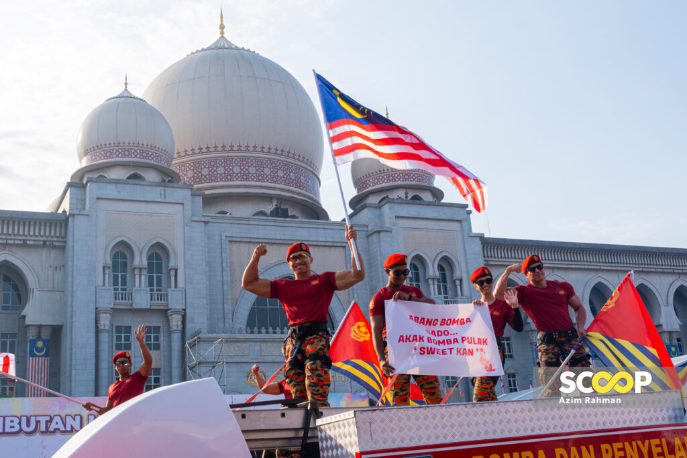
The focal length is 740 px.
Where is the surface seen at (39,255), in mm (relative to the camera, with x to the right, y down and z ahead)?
(-8490, 730, 20656)

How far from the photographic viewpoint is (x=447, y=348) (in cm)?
582

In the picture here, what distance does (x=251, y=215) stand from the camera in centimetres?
2522

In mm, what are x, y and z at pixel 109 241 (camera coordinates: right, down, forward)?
(-6538, 337, 20641)

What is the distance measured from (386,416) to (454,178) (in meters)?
4.76

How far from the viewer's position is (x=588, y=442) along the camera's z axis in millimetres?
4324

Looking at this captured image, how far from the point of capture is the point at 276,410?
4.36 meters

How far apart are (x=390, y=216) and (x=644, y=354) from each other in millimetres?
18563

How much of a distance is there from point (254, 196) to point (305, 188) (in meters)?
2.28

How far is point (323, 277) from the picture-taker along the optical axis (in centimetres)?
565

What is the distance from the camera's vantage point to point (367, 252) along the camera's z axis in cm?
2398

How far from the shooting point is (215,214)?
73.9ft

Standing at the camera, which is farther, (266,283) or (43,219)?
(43,219)

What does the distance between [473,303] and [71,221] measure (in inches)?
662

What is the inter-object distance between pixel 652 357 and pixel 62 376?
17.2m

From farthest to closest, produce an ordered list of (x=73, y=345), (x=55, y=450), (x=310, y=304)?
1. (x=73, y=345)
2. (x=55, y=450)
3. (x=310, y=304)

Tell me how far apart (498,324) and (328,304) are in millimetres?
1975

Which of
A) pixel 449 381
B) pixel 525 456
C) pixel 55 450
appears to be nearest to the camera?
pixel 525 456

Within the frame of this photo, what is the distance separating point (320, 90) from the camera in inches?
330

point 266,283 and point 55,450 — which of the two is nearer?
point 266,283

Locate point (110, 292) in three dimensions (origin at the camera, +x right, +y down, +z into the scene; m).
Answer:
(-6.27, 1.70, 19.92)

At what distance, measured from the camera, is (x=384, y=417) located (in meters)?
3.82

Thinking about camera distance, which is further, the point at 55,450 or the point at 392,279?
the point at 55,450
